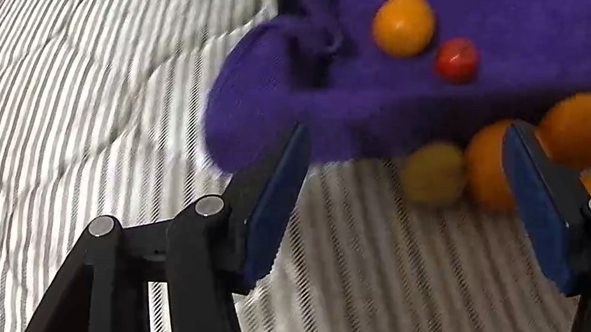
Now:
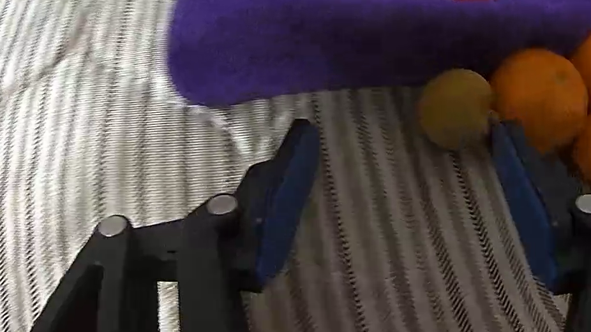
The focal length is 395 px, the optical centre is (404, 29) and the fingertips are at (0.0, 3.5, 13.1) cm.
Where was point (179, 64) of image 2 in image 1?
[214, 146]
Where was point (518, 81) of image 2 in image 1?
[489, 150]
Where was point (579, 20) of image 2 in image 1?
[556, 86]
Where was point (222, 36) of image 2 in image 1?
[246, 129]
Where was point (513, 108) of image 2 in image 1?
[485, 172]
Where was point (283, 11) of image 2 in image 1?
[292, 110]
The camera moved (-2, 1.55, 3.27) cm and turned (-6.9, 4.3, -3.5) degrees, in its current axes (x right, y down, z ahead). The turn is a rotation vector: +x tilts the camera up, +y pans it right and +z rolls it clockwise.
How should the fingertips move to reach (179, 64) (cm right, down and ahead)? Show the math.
Match in image 1: (214, 146)
Lens distortion: too large to triangulate
Depth by eye ≈ 11.6 cm
Right of the camera ≈ -7.5 cm
Down from the camera ≈ 1.2 cm
From the fingertips = (right, down, depth) - fingertips = (-7.5, 1.2, 11.6) - (0.0, 3.5, 13.1) = (-7.5, -2.3, -1.5) cm
Would the fingertips close on that exact spot? no
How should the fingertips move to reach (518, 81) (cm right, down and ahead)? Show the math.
Match in image 1: (489, 150)
Lens distortion: small
Without the rotation = (489, 150) rotated by (6.9, -4.3, 3.5) degrees = (451, 102)
Disparity in x = 451 - 518 = -67 px
Pixels from centre = 451 - 404 = 47 px
Depth = (focal length · move right - pixels from centre · move ahead) / disparity = (395 · (-2) - 47 · 3.27) / (-67) = (-790 - 153.69) / (-67) = -943.69 / (-67) = 14.1 cm
Right of the camera ≈ 4.2 cm
Down from the camera ≈ 2.0 cm
From the fingertips = (right, down, depth) - fingertips = (4.2, 2.0, 14.1) - (0.0, 3.5, 13.1) = (4.2, -1.5, 1.0) cm
Would the fingertips close on that exact spot? maybe
